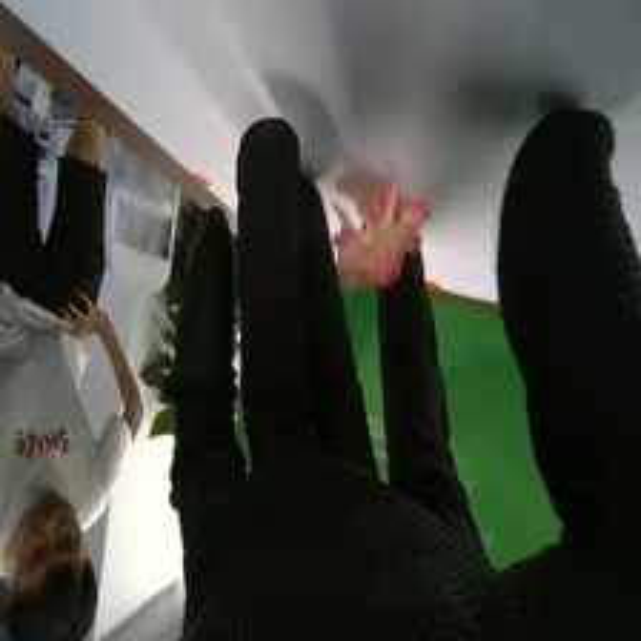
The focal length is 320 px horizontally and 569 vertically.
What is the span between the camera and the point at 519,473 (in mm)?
1015

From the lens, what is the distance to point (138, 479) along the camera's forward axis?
2.598 metres

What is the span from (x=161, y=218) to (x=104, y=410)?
0.928m

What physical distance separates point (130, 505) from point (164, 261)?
114.3cm

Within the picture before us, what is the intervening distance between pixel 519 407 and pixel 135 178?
8.075ft

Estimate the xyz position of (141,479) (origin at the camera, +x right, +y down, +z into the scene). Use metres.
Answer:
(-1.483, 0.741, 2.618)

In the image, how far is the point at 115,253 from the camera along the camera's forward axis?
2346 millimetres

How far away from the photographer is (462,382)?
1.079 meters

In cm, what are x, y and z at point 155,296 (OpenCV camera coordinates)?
(-133.5, -9.8, 256.3)

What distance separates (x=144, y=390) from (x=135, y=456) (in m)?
0.299

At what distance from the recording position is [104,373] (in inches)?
95.78

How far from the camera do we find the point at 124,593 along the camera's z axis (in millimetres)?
2585

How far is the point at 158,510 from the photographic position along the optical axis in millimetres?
2821

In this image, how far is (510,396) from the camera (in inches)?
40.77

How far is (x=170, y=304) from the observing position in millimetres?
2669

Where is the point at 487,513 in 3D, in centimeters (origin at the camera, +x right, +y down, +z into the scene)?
(52.9, 35.5, 103.5)

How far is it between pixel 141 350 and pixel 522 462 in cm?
253.1
